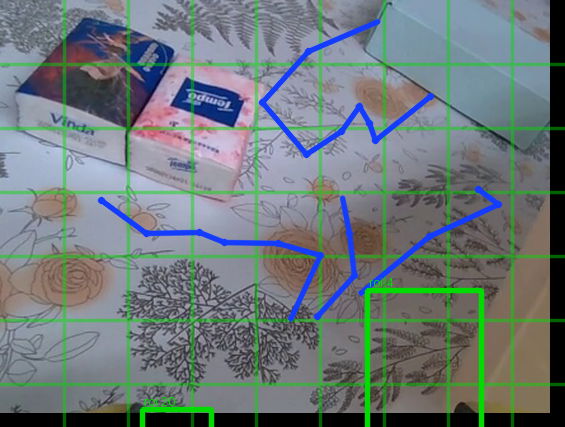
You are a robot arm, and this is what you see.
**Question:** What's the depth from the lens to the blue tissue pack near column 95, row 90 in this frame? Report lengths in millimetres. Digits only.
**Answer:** 238

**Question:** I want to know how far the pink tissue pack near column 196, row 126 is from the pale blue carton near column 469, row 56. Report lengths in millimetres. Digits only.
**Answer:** 230

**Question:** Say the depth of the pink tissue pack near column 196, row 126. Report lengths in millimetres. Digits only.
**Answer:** 242

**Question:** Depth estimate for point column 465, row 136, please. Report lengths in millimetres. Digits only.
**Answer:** 370

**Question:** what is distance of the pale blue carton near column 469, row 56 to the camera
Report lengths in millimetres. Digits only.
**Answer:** 366

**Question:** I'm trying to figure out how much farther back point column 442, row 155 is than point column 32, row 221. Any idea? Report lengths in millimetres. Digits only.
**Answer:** 129

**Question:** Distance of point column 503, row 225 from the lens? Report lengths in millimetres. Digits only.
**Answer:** 315

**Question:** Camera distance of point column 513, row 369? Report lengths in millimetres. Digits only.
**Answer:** 120

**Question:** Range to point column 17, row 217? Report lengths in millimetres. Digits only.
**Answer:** 215

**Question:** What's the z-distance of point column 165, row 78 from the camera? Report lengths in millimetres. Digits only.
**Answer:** 263

